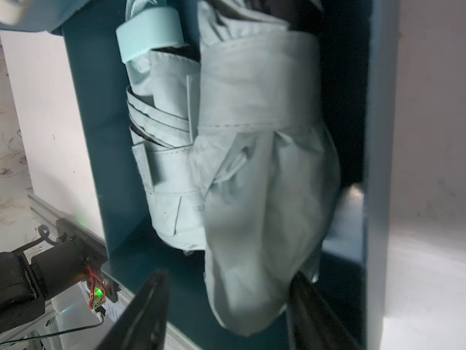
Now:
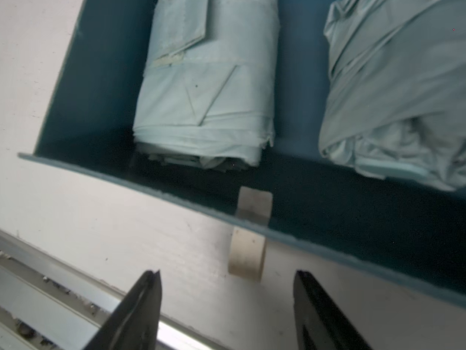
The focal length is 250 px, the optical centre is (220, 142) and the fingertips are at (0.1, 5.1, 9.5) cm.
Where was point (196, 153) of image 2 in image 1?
[181, 248]
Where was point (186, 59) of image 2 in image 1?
[155, 193]
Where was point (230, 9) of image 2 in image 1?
[165, 158]
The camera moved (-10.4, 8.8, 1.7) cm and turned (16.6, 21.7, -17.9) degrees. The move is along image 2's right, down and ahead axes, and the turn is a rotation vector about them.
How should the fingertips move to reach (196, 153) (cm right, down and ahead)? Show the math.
Match in image 1: (181, 248)
Lens distortion: small
Corrected for the turn = (181, 248) rotated by (-16.6, -21.7, 17.9) degrees = (-10, 338)
Parallax in x = -10 - 196 = -206 px
Pixels from centre = -10 - 220 = -230 px
Depth = (focal length · move right - pixels from centre · move ahead) / parallax = (250 · (-10.4) - (-230) · 1.7) / (-206) = (-2600 - (-391)) / (-206) = -2209 / (-206) = 10.7 cm
Right of the camera = (x - centre x) · depth / focal length = (196 - 220) · 10.7 / 250 = -1.0 cm
Down from the camera = (y - centre y) · depth / focal length = (153 - 142) · 10.7 / 250 = 0.5 cm
Offset = (right, down, depth) - fingertips = (-1.0, 0.5, 10.7) - (0.1, 5.1, 9.5) = (-1.1, -4.6, 1.2) cm
Between the fingers? no
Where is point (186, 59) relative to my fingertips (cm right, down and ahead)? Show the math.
Match in image 1: (155, 193)
Lens distortion: small
Corrected for the turn = (155, 193) rotated by (-16.6, -21.7, 17.9) degrees = (-10, 247)
Parallax in x = -10 - 186 = -196 px
Pixels from centre = -10 - 220 = -230 px
Depth = (focal length · move right - pixels from centre · move ahead) / parallax = (250 · (-10.4) - (-230) · 1.7) / (-196) = (-2600 - (-391)) / (-196) = -2209 / (-196) = 11.3 cm
Right of the camera ≈ -1.5 cm
Down from the camera ≈ -3.5 cm
Offset = (right, down, depth) - fingertips = (-1.5, -3.5, 11.3) - (0.1, 5.1, 9.5) = (-1.6, -8.6, 1.8) cm
Between the fingers? no
